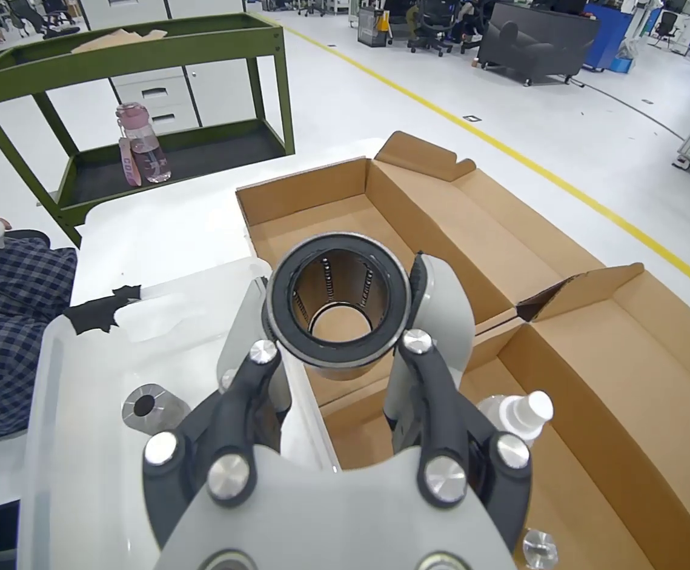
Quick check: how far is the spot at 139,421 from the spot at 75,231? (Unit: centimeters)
79.1cm

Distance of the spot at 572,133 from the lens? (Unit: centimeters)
207.5cm

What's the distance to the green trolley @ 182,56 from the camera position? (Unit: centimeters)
57.7cm

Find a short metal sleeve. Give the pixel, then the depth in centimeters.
148,402, 25.2cm

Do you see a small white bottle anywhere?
Yes

